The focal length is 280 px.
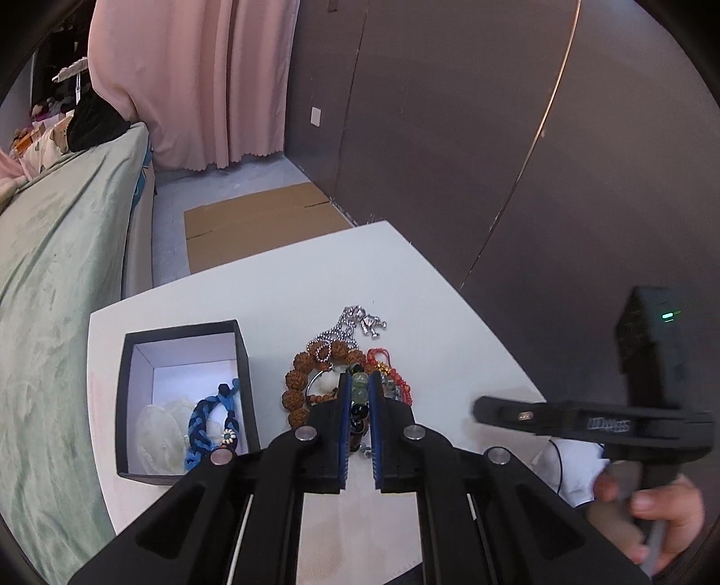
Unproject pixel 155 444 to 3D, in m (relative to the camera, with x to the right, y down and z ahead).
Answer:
(-0.160, 0.107, 0.152)

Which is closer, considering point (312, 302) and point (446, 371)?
point (446, 371)

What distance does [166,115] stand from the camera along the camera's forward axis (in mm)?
902

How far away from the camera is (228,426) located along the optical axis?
0.617 feet

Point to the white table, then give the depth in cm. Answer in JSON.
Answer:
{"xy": [279, 288], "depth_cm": 29.8}

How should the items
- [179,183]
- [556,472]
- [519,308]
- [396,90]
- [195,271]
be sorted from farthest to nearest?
[179,183], [195,271], [396,90], [519,308], [556,472]

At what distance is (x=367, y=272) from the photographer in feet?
1.09

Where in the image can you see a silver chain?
(355, 322)

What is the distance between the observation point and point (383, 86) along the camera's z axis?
69.8 cm

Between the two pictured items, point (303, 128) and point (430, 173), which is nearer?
point (430, 173)

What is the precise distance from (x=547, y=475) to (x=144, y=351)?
400 mm

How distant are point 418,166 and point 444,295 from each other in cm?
58.4

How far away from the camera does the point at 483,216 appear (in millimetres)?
621

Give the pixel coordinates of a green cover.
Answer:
[54,279]

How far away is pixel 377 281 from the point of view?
1.070 ft

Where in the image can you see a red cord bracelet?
(396, 375)

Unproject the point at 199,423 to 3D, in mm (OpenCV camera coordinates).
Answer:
(-130, 93, 182)

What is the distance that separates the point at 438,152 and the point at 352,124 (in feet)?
1.51

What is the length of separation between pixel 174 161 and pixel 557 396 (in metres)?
2.01

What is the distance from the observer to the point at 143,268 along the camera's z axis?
0.59 metres

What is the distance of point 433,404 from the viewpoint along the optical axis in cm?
24.0

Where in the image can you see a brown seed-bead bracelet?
[295,389]

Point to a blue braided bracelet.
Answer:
(202, 425)
